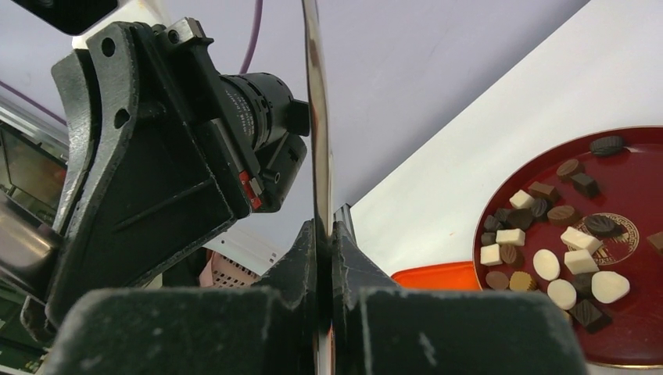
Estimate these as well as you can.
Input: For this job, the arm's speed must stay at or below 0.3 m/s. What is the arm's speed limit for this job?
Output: The arm's speed limit is 0.3 m/s.
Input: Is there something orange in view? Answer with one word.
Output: Yes
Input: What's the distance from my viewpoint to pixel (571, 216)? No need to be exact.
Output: roughly 43 centimeters
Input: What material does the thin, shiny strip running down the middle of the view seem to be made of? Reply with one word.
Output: Metal
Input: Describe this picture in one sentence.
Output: A robot gripper's camera looks at a white surface with a round dark red tray of brown, black and cream chocolate-like pieces, an orange object beside it, and black machinery on the left.
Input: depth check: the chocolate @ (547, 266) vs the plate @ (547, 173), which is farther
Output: the plate
